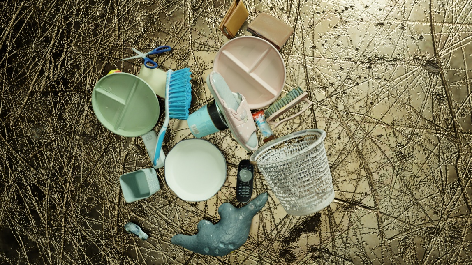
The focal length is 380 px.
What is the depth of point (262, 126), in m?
1.17
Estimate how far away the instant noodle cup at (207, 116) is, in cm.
118.7
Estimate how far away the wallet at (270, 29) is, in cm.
115.2
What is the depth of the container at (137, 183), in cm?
122.1
